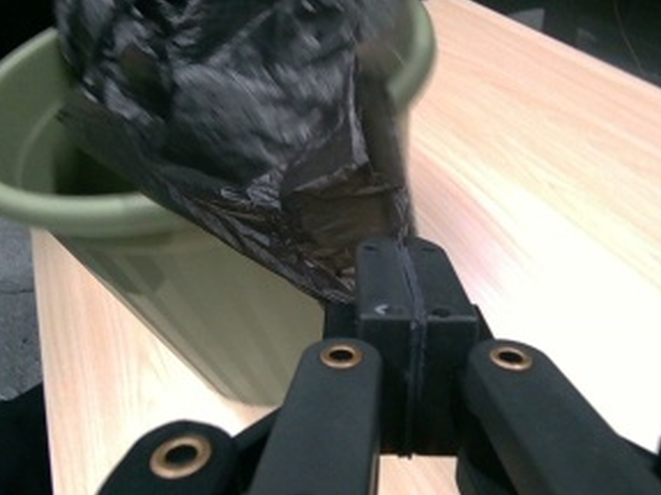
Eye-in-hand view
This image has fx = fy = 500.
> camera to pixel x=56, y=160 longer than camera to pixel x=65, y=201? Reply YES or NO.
YES
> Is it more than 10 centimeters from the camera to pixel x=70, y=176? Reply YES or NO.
YES
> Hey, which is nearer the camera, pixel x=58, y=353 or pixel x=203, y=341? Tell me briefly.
Out of pixel x=58, y=353 and pixel x=203, y=341, closest to the camera is pixel x=203, y=341.
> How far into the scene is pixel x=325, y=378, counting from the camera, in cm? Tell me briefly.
Pixel x=325, y=378 lies at roughly 6.6 centimeters from the camera.
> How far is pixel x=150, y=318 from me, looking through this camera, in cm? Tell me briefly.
Seen from the camera, pixel x=150, y=318 lies at a depth of 23.9 centimeters.
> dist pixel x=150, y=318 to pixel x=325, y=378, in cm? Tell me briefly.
The distance from pixel x=150, y=318 to pixel x=325, y=378 is 19.2 centimeters.
